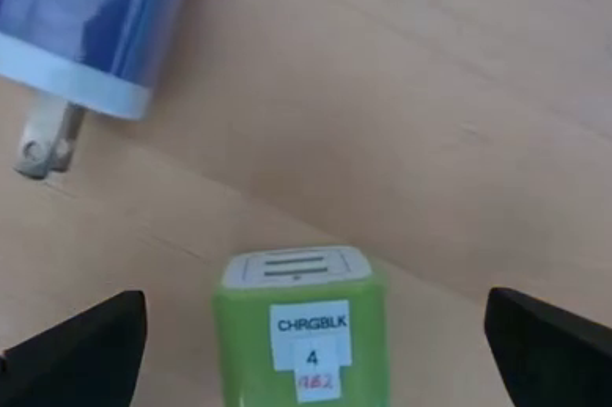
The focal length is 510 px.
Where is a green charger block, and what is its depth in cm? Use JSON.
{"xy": [299, 299], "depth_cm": 8.6}
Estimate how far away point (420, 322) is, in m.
0.12
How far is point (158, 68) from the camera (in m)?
0.09
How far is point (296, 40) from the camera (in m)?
0.11
